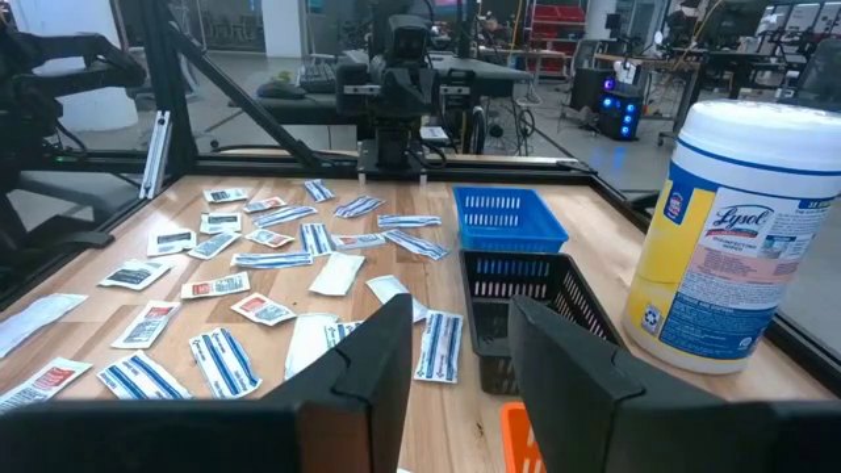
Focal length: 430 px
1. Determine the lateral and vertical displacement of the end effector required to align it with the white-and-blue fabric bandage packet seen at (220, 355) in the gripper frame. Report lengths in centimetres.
left 17.6 cm; down 15.6 cm
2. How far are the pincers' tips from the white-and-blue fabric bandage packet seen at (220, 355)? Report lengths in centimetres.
about 30.7 cm
